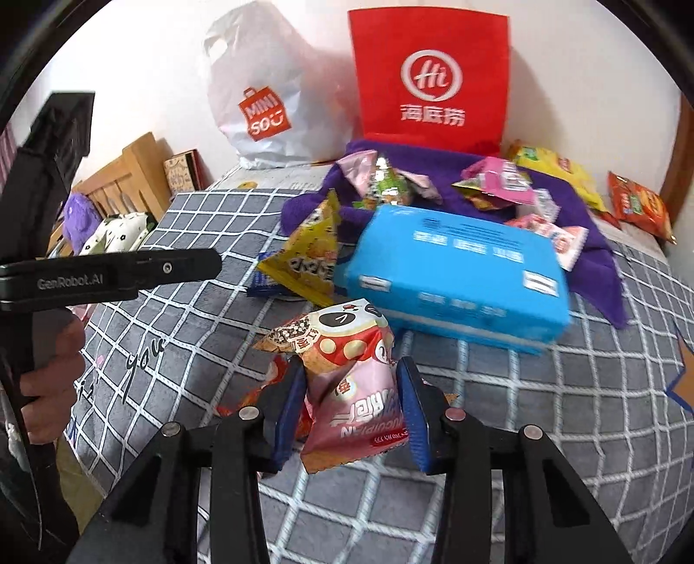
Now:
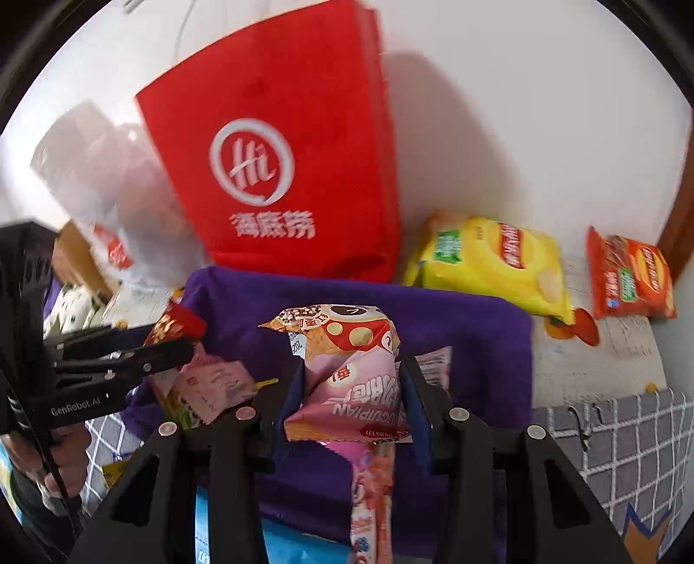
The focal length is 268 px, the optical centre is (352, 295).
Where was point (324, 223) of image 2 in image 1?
[470, 118]
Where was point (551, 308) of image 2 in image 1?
[591, 197]
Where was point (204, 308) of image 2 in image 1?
hidden
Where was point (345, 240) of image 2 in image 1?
[481, 130]
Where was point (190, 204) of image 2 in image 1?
[367, 91]
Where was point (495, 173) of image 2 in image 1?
[551, 124]
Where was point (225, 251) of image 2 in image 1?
[381, 132]
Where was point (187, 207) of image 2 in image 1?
[362, 94]
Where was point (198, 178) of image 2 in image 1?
[384, 75]
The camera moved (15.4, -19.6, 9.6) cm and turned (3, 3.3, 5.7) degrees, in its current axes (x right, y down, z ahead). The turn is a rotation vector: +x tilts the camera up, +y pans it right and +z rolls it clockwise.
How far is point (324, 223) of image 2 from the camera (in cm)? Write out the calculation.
In image 1: (470, 118)
Lens distortion: too large to triangulate
Depth by eye ≈ 22.7 cm
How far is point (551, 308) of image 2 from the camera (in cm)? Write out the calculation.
In image 1: (591, 197)
Lens distortion: too large to triangulate
Depth by eye ≈ 21.7 cm
